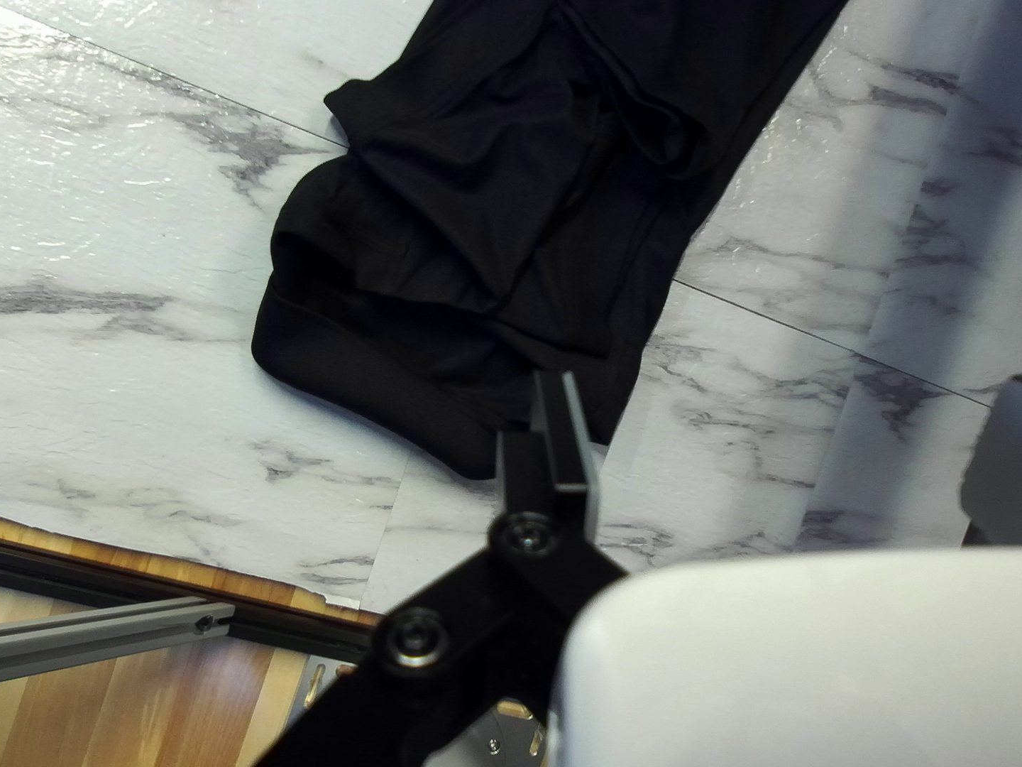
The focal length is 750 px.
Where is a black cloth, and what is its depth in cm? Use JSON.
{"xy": [557, 123], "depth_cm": 45.2}
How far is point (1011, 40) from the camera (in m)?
0.570
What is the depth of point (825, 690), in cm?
6.4
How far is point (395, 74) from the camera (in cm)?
44.6
